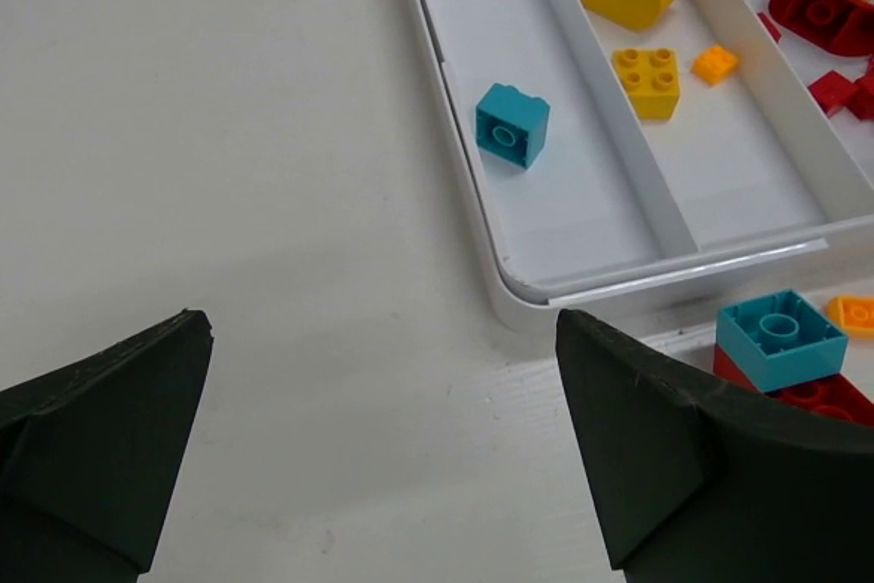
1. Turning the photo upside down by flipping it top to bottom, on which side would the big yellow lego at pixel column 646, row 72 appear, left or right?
right
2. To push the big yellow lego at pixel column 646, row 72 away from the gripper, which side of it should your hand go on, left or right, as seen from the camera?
left
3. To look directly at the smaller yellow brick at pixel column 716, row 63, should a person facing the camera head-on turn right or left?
left
